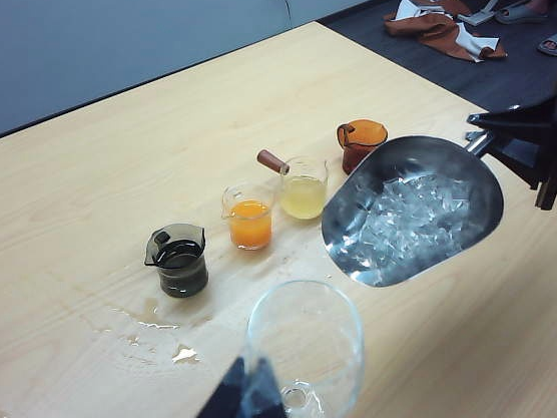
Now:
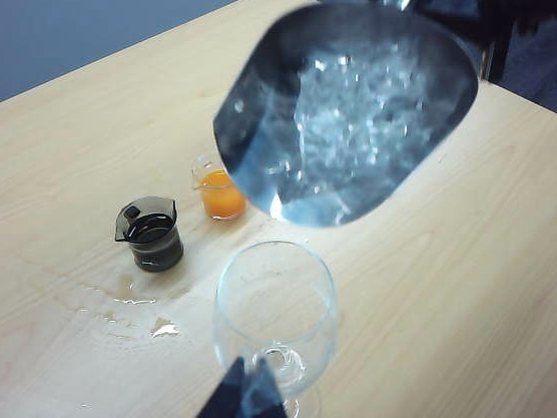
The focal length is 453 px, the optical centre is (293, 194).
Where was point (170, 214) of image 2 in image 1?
[199, 241]
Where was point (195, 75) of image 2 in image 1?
[229, 106]
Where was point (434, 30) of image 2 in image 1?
moved
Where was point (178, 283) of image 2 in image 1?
[202, 310]
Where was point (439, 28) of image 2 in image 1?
moved
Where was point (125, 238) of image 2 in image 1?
[154, 262]
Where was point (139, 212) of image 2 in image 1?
[169, 237]
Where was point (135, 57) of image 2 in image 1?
[173, 86]
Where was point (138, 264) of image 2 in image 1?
[164, 288]
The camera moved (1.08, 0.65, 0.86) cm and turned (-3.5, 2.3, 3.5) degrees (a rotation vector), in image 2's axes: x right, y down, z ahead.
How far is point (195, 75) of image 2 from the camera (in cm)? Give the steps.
Match in image 1: (229, 106)
Lens distortion: small
Without the rotation = (229, 106) rotated by (3.5, -2.3, -3.5) degrees = (203, 81)
Disparity in x = 203 - 195 = 8 px, too small to triangulate
Depth ~ 72.8 cm
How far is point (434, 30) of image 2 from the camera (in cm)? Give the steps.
Match in image 1: it moved, so can't triangulate
Depth ~ 27.4 cm
